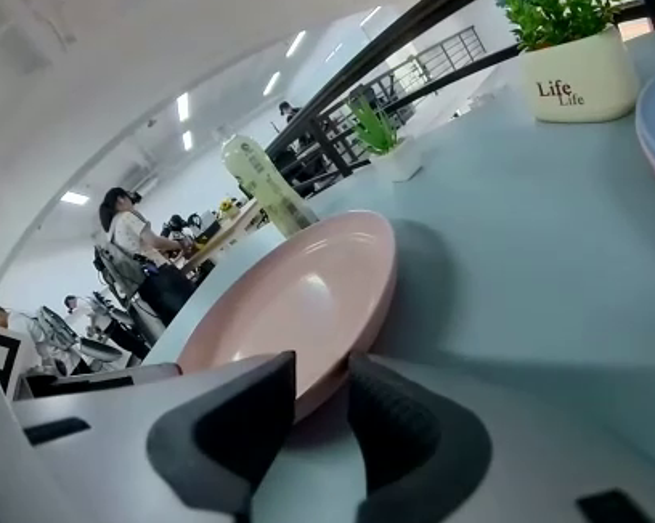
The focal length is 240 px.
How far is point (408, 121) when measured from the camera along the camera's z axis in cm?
350.9

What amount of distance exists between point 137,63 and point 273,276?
3044 millimetres

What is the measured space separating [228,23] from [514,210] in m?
3.508

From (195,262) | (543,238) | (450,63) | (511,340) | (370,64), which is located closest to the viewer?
(511,340)

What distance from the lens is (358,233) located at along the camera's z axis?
211 mm

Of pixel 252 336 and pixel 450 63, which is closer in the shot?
pixel 252 336

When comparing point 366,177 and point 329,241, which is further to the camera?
point 366,177

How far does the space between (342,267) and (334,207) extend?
209mm

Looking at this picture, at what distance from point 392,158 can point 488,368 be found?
0.259m

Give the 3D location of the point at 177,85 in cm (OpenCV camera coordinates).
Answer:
(-157.9, -179.8, 189.2)

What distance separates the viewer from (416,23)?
0.468 meters

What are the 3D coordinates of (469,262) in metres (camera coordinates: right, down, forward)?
(0.095, 0.002, 0.150)

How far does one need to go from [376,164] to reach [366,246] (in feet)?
0.559

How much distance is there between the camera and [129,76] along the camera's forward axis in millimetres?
1593

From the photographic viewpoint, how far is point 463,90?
358.0 cm

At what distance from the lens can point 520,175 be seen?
0.544ft

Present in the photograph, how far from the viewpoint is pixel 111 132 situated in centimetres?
168.0

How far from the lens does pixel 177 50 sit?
1.762 meters

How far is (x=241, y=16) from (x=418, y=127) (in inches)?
114.32

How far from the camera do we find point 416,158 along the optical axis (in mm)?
293

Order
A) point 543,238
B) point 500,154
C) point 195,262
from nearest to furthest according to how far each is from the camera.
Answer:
point 543,238 < point 500,154 < point 195,262

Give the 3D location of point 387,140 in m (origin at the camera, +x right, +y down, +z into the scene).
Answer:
(0.078, -0.155, 0.283)
